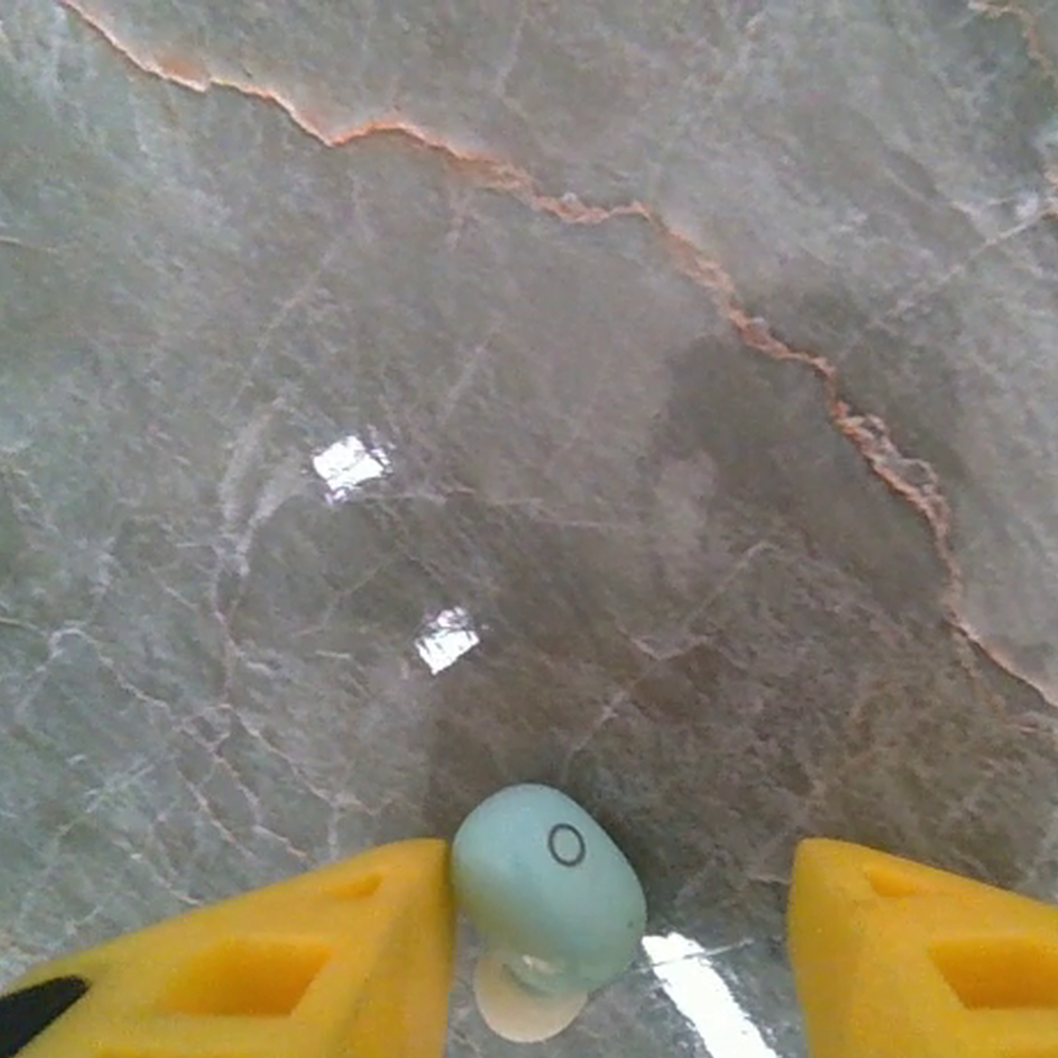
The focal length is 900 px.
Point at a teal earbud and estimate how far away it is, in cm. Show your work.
Pixel: (549, 889)
Edge pixels: (473, 924), (642, 889)
Apparent span = sqrt((642 - 473)**2 + (924 - 889)**2) = 173 px
True span ~ 1.7 cm
Distance from the camera = focal length * true span / apparent span = 900 * 1.7 / 173 = 8.8 cm
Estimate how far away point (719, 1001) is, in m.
0.10
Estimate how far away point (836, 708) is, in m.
0.09
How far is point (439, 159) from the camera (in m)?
0.09
